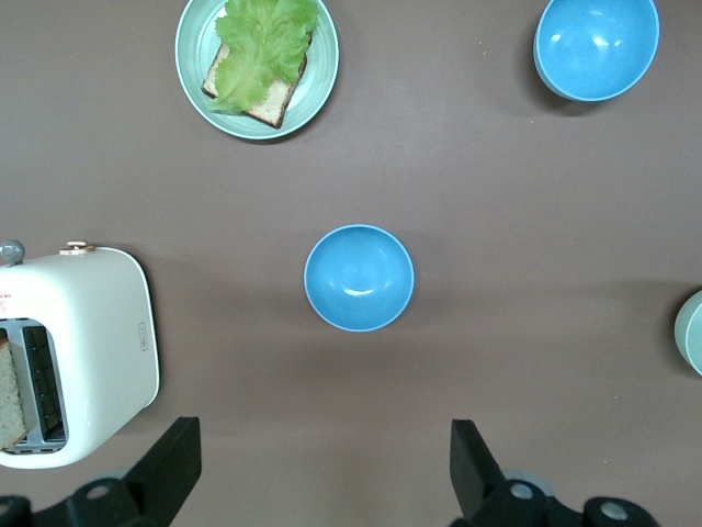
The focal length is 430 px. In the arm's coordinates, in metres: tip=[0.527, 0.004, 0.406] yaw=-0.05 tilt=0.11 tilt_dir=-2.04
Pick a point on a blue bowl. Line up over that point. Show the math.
Blue bowl: at (359, 271)
Going straight down, the gripper lands at: (360, 259)
Offset right in the picture ≈ -0.001 m
Offset up in the picture ≈ -0.016 m
Picture right, in the arm's axes = (cos(yaw), sin(yaw)) = (cos(-0.05), sin(-0.05)) = (0.999, -0.050)
Picture up, in the arm's axes = (-sin(yaw), cos(yaw)) = (0.050, 0.999)
Move = offset right · picture right + offset up · picture up = -0.001 · (0.999, -0.050) + (-0.016) · (0.050, 0.999) = (-0.002, -0.016) m
Goal = tip + move = (0.527, 0.004) + (-0.002, -0.016) = (0.525, -0.012) m
Distance to move = √((-0.002)² + (-0.016)²) = 0.016 m
Lined up to begin with (within 0.02 m)? 0.016 < 0.02, so yes
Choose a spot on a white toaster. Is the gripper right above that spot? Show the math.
White toaster: at (77, 318)
Going straight down, the gripper lands at: (360, 259)
Offset right in the picture ≈ -0.284 m
Offset up in the picture ≈ -0.034 m
Picture right, in the arm's axes = (cos(yaw), sin(yaw)) = (cos(-0.05), sin(-0.05)) = (0.999, -0.050)
Picture up, in the arm's axes = (-sin(yaw), cos(yaw)) = (0.050, 0.999)
Move = offset right · picture right + offset up · picture up = -0.284 · (0.999, -0.050) + (-0.034) · (0.050, 0.999) = (-0.285, -0.020) m
Goal = tip + move = (0.527, 0.004) + (-0.285, -0.020) = (0.242, -0.016) m
Distance to move = √((-0.285)² + (-0.020)²) = 0.286 m
Lined up (within 0.02 m)? 0.286 ≥ 0.02, so no
